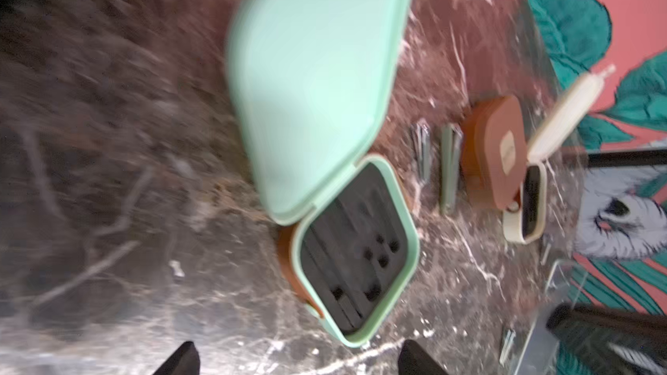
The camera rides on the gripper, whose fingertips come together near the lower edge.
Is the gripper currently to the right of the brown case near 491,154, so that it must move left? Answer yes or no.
no

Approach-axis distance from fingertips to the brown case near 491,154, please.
210 millimetres

